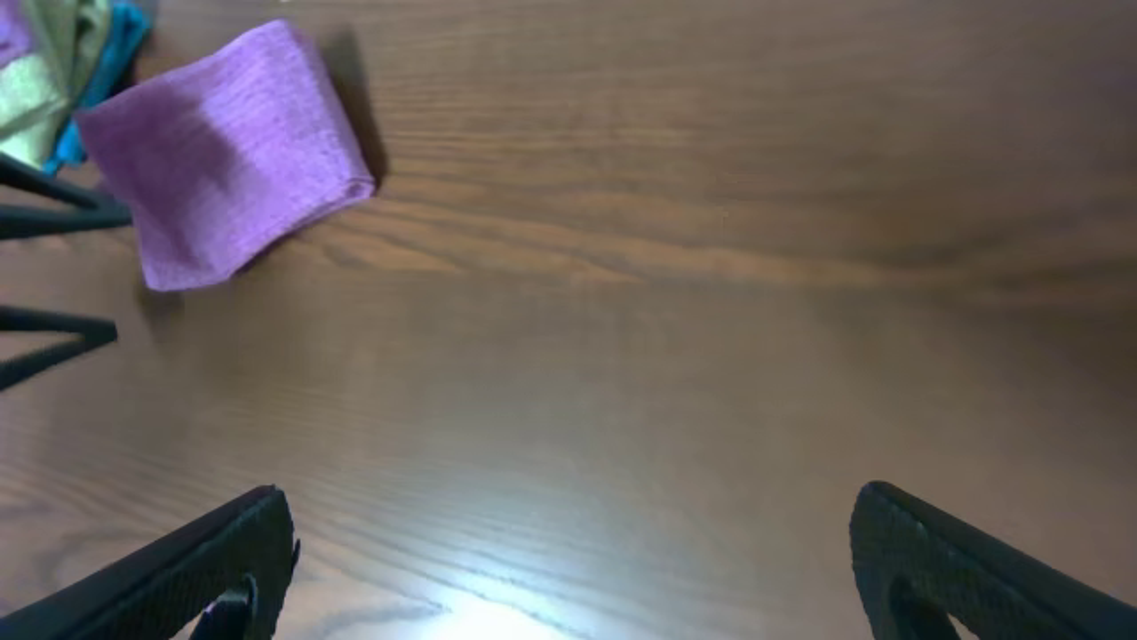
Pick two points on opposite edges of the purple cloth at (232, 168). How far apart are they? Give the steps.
Real size: about 12.4 cm
Endpoints: (185, 68), (268, 245)
Size in the image = sqrt((268 - 185)^2 + (245 - 68)^2) = 195 px
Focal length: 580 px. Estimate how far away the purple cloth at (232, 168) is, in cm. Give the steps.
Depth = focal length * real size / size in the image = 580 * 12.4 / 195 = 36.9 cm
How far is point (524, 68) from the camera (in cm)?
35.5
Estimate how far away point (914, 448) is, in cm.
25.0
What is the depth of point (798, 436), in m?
0.265
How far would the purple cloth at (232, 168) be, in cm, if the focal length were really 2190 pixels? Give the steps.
Depth = focal length * real size / size in the image = 2190 * 12.4 / 195 = 139.3 cm
